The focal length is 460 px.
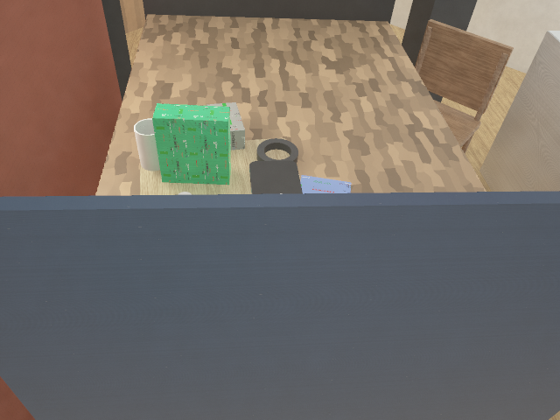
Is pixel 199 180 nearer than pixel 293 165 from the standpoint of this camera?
No

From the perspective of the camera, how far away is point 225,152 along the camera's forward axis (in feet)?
3.685

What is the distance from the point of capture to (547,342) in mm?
759

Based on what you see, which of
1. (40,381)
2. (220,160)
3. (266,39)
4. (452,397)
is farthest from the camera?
(266,39)

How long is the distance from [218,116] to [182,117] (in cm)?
8.2

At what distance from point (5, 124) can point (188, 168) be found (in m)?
0.422

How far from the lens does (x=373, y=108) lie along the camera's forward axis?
1.506 metres

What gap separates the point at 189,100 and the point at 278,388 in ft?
3.231

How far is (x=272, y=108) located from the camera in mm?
1468

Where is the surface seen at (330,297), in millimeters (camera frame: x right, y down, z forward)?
(67, 117, 613)

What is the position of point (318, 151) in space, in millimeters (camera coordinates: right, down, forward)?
(112, -167, 1326)

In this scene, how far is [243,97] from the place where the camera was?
1.504 metres

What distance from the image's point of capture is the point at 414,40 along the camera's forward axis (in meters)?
2.667

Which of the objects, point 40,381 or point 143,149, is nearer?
point 40,381

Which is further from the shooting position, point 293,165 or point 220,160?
point 220,160

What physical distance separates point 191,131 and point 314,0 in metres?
1.143

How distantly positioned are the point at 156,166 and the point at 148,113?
279mm

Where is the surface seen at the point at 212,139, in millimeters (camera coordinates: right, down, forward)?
(-161, -167, 1095)

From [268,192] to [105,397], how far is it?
1.477 feet

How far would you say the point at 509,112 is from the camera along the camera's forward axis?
2.501m

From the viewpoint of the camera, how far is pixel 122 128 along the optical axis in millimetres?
1346

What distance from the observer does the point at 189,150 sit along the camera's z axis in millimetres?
1116

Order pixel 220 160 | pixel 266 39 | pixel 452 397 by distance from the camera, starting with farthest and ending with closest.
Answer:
1. pixel 266 39
2. pixel 220 160
3. pixel 452 397
